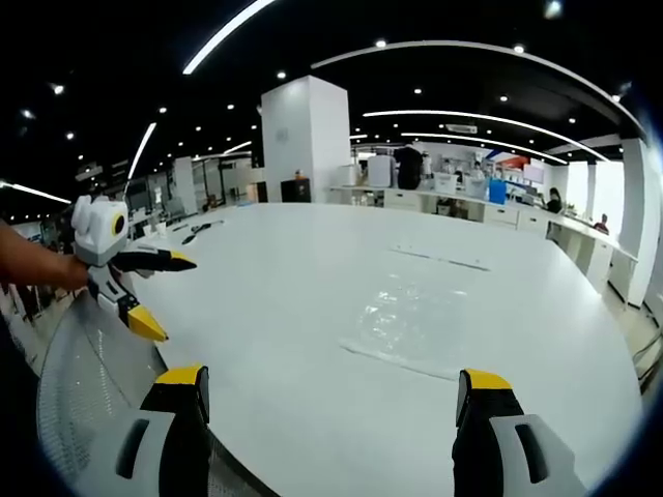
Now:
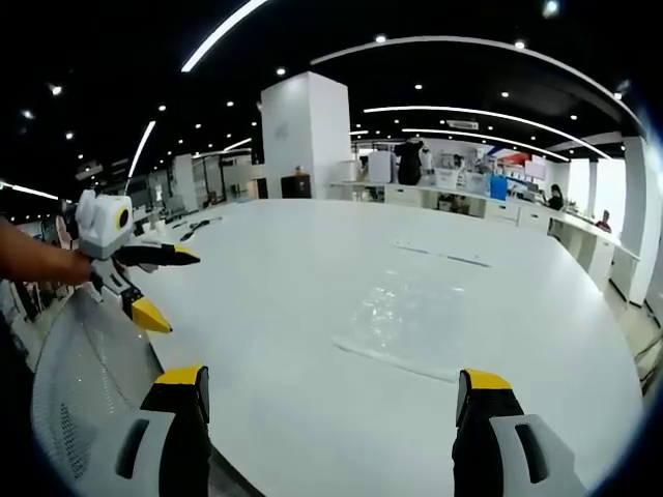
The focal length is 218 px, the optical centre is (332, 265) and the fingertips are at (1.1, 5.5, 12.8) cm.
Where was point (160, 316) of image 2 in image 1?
[155, 324]
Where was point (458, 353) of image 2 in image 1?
[460, 356]
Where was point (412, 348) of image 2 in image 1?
[417, 350]
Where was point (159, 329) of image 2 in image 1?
[155, 338]
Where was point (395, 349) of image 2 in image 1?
[402, 351]
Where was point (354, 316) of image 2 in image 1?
[360, 318]
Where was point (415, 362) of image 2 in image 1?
[423, 363]
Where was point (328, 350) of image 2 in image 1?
[330, 352]
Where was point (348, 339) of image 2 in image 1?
[355, 341]
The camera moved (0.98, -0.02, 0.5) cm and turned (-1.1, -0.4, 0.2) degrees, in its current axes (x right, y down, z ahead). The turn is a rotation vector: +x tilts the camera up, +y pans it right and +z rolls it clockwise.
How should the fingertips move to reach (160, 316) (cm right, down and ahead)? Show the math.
Same point in image 1: (155, 324)
Lens distortion: too large to triangulate
Depth: about 16.2 cm
Right of the camera: about -17.1 cm
Down from the camera: about 5.1 cm
Offset = (right, down, depth) - fingertips = (-17.1, 5.1, 16.2) - (1.1, 5.5, 12.8) = (-18.2, -0.4, 3.4) cm
Is that point where the fingertips would close? no
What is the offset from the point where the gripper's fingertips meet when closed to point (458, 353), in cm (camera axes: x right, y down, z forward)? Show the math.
Same point in image 1: (460, 356)
Lens distortion: too large to triangulate
Depth: about 23.5 cm
Right of the camera: about 16.5 cm
Down from the camera: about 11.6 cm
Offset = (right, down, depth) - fingertips = (16.5, 11.6, 23.5) - (1.1, 5.5, 12.8) = (15.4, 6.1, 10.7) cm
Is that point where the fingertips would close? no
